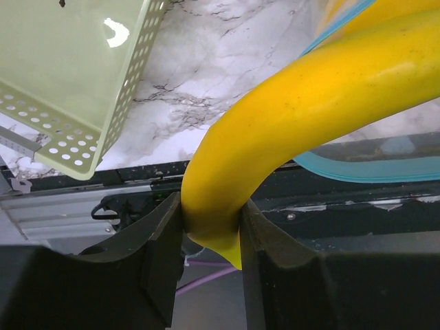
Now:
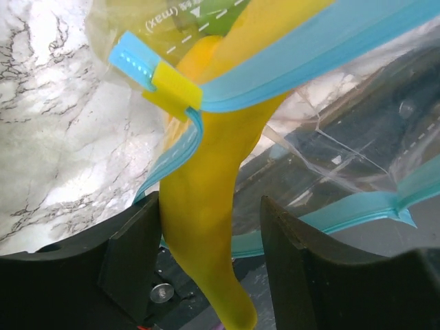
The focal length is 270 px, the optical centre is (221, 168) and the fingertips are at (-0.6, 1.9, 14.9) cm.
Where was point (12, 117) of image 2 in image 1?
[190, 8]
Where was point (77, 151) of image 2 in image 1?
[220, 58]
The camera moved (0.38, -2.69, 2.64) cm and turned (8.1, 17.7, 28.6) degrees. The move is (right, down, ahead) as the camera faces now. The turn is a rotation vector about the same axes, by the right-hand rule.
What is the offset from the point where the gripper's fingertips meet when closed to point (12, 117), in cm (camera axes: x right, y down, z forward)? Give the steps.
In image 1: (190, 8)
Lens distortion: small
Without the rotation = (190, 8) rotated by (-8.1, -17.7, -28.6) degrees = (37, 95)
Shift in x = 37 - 12 = 25 px
Pixels from centre = 37 - 221 = -184 px
Depth = (focal length × move right - pixels from centre × move ahead) / shift = (270 × 0.38 - (-184) × 2.64) / 25 = (102.6 - (-485.76)) / 25 = 588.36 / 25 = 23.5 cm
Right of the camera ≈ -18.4 cm
Down from the camera ≈ -4.5 cm
Offset = (right, down, depth) - fingertips = (-18.4, -4.5, 23.5) - (-0.6, 1.9, 14.9) = (-17.8, -6.4, 8.6) cm
Between the fingers? no
